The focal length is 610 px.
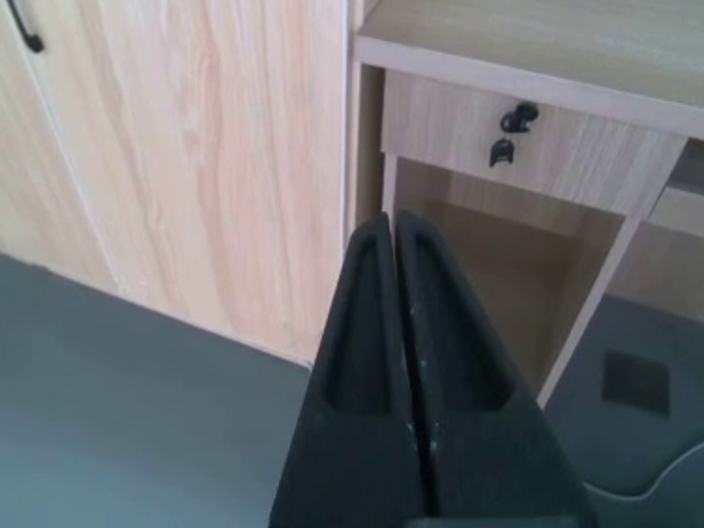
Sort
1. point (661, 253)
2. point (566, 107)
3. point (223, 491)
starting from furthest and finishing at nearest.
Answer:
point (661, 253) → point (223, 491) → point (566, 107)

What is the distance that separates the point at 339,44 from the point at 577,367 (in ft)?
2.697

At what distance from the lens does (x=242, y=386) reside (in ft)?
3.502

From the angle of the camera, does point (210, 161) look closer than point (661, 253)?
Yes

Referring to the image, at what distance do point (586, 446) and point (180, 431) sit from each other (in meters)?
0.679

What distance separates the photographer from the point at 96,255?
3.360ft

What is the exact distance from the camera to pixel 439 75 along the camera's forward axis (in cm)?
59.1

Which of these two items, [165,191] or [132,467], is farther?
[132,467]

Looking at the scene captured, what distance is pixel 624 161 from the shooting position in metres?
0.617

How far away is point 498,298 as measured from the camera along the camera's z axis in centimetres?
107.6

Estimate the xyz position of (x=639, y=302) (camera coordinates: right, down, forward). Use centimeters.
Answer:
(56.6, 7.8, 127.3)

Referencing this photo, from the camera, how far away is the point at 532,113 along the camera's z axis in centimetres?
60.1

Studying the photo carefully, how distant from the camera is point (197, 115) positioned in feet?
2.389

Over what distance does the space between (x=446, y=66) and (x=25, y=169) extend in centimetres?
65.6

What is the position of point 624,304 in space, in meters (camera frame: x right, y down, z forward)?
(0.534, 0.081, 1.264)

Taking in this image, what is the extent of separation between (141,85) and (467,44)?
37.2cm

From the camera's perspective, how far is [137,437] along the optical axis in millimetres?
1005

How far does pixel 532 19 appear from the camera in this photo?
625 millimetres

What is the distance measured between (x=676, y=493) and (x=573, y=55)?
80.0cm

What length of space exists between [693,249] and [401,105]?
2.463ft

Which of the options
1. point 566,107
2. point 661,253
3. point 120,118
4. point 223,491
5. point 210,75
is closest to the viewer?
point 566,107

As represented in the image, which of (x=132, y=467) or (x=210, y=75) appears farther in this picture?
(x=132, y=467)

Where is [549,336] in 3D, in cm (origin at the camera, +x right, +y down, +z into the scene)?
(31.6, 11.8, 102.6)
